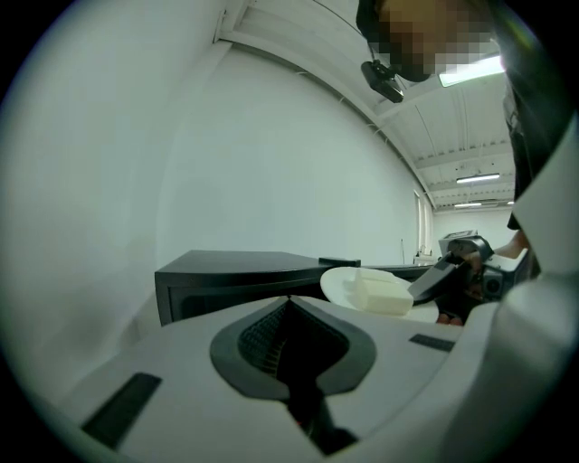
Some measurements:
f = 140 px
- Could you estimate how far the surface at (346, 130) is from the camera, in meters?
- 1.225 meters
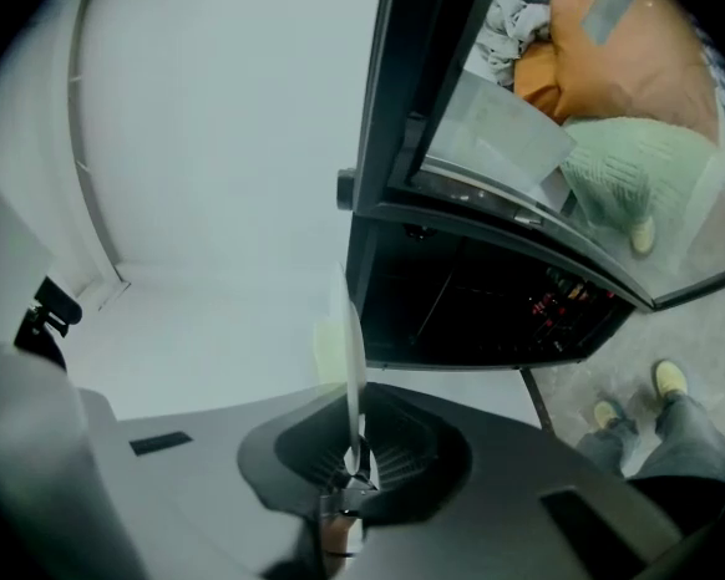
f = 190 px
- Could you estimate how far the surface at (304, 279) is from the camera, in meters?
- 0.883 meters
